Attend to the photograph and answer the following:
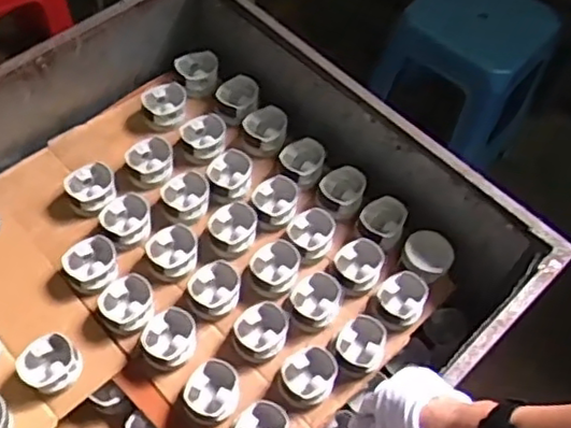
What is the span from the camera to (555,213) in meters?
1.775

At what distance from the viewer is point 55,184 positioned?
1091 mm

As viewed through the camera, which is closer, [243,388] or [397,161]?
[243,388]

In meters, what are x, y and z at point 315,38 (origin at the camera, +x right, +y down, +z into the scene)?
(0.089, -0.525, 2.045)

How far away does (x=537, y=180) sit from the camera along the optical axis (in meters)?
1.813

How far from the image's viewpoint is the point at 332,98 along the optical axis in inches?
42.22

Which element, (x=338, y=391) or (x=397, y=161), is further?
(x=397, y=161)

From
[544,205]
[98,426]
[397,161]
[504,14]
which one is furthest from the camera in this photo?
[544,205]

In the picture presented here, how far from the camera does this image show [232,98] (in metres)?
1.167

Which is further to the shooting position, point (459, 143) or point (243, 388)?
point (459, 143)

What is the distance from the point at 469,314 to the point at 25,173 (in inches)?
29.69

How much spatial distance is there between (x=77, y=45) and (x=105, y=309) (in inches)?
16.73

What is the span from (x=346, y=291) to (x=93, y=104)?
0.543 metres

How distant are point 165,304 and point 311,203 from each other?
0.285 m

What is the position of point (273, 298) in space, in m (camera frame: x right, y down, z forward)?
(-0.018, 0.124, 1.002)

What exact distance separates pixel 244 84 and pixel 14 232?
0.454 m

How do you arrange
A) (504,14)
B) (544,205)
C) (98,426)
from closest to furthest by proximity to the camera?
(98,426)
(504,14)
(544,205)

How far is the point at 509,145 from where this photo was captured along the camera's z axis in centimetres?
184.1

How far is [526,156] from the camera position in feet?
6.005

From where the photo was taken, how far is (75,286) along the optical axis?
3.197 feet

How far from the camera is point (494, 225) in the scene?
99.6 cm

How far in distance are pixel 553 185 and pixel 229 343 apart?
1168mm

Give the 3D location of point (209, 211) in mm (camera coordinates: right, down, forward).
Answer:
(-123, -4, 1090)
